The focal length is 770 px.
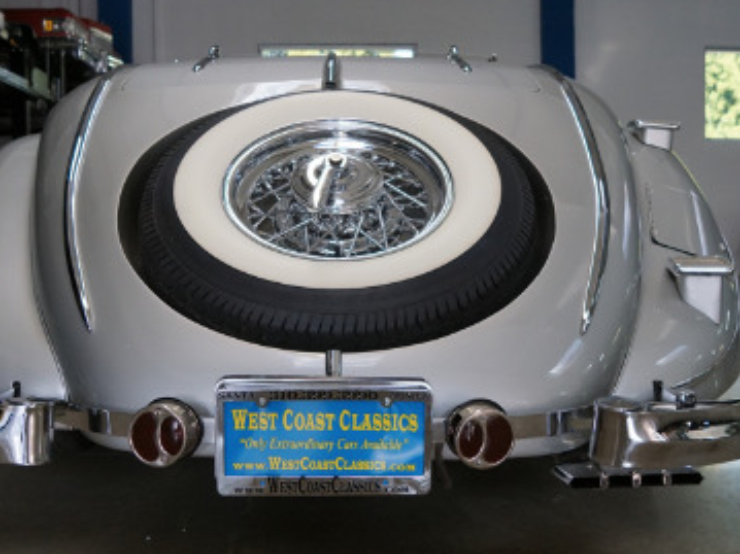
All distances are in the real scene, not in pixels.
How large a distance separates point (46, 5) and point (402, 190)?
1066cm

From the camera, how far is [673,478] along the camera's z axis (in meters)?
1.30

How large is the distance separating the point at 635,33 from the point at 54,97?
755 cm

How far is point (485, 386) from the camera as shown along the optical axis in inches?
51.8

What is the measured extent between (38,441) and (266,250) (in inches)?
19.7

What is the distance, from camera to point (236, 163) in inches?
59.6

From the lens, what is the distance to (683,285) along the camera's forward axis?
156cm

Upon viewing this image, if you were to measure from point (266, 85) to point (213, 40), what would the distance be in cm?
943

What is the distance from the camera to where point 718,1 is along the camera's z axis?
35.0 feet

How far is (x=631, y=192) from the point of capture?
162 cm

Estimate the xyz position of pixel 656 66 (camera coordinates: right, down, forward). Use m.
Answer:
(3.91, -2.87, 10.64)

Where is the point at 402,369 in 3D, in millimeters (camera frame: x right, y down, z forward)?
(56, 157, 1300)

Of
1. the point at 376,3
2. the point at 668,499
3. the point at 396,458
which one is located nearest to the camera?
the point at 396,458

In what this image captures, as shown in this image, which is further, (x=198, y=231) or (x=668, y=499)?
(x=668, y=499)

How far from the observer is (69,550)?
1.54m

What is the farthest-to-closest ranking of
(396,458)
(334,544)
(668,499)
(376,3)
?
(376,3) → (668,499) → (334,544) → (396,458)

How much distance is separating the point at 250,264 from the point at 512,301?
47cm

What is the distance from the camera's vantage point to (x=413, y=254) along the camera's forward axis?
53.3 inches

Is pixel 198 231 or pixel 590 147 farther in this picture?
pixel 590 147

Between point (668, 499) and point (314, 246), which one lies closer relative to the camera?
point (314, 246)

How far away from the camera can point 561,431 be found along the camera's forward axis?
4.38 ft

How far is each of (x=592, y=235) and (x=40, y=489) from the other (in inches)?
57.6

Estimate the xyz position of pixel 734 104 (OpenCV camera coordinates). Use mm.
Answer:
(5094, -2412, 10865)
